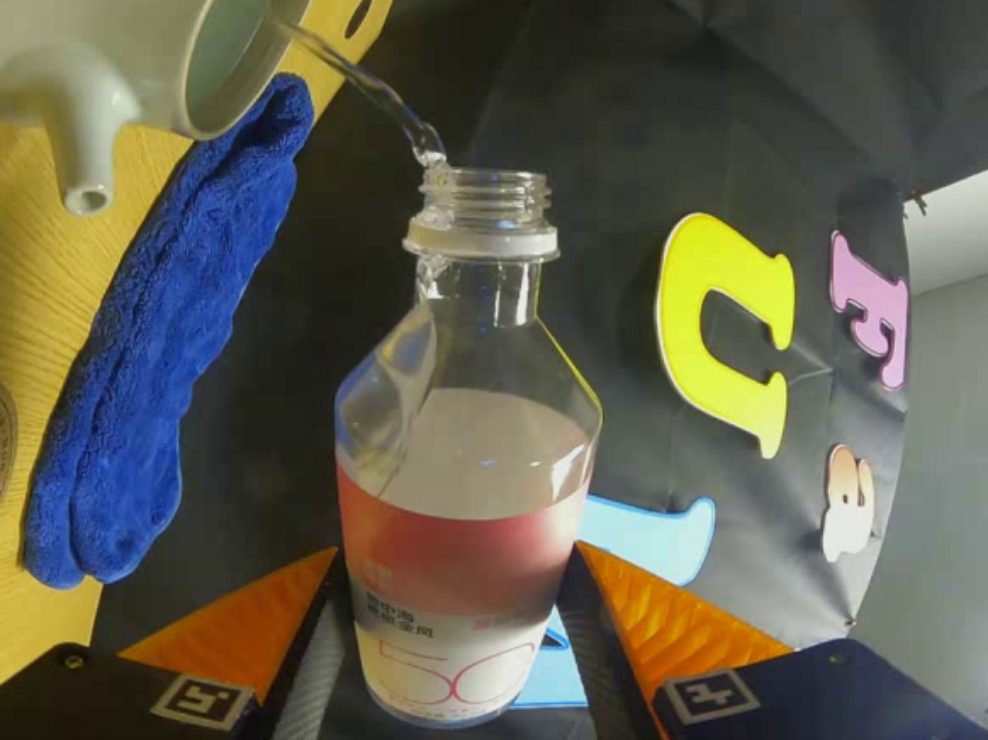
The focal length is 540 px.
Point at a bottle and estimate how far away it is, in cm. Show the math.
Location: (467, 404)
Edge pixels: (336, 447), (593, 447)
Size in the image = 593 - 336 = 257 px
True size ~ 5.2 cm
Distance from the camera = focal length * true size / size in the image = 540 * 5.2 / 257 = 10.9 cm
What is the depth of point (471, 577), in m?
0.101
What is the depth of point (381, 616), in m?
0.114
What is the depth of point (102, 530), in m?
0.211
